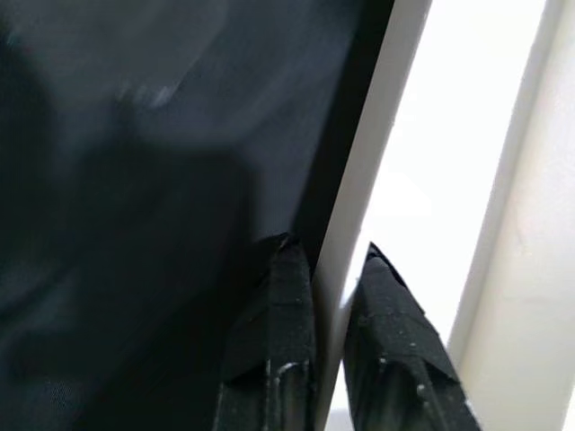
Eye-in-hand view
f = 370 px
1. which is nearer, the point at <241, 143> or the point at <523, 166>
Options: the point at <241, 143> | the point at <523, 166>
the point at <241, 143>
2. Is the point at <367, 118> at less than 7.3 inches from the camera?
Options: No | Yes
Yes
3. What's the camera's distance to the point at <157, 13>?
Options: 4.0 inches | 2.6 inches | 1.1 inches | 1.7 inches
4.0 inches
